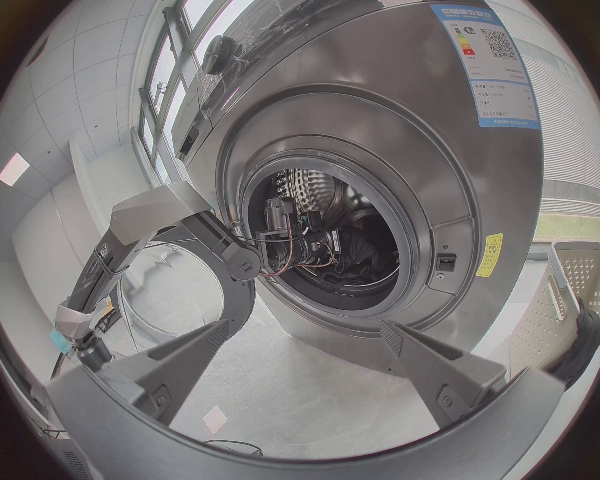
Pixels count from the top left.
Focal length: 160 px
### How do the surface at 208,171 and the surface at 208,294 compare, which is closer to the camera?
The surface at 208,171.

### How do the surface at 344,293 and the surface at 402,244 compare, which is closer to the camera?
The surface at 402,244.

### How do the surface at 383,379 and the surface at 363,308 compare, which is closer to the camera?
The surface at 363,308.

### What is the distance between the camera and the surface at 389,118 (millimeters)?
105 mm.

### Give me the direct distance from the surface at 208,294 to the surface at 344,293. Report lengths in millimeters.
337 mm.

